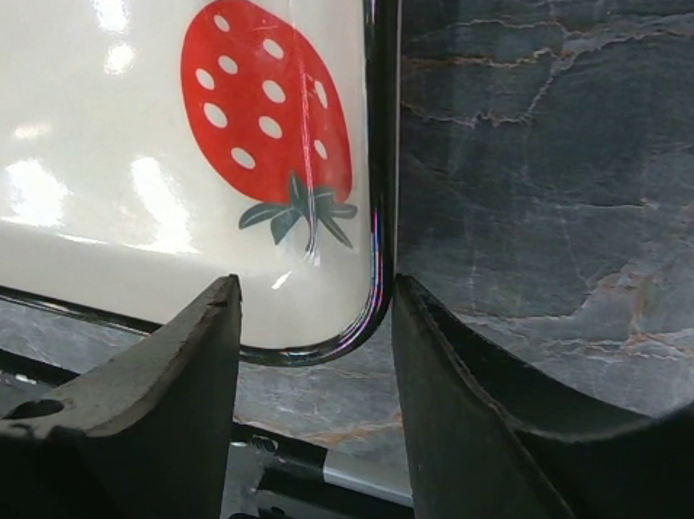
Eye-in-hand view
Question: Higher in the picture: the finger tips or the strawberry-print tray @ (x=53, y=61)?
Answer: The strawberry-print tray @ (x=53, y=61).

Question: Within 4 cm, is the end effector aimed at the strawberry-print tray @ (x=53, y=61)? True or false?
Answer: false

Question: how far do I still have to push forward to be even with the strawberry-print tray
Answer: 4.4 cm forward.

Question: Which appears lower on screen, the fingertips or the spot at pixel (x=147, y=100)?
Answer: The fingertips.

